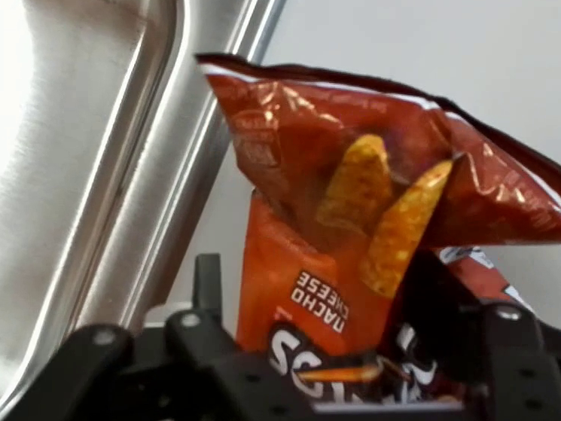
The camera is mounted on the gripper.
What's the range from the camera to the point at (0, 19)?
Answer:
299 mm
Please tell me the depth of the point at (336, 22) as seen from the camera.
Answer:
212 mm
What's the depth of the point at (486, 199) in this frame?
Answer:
156 mm
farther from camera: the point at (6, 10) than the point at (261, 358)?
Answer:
yes
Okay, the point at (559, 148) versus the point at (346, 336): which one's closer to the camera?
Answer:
the point at (346, 336)
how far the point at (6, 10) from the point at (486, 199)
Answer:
276 mm
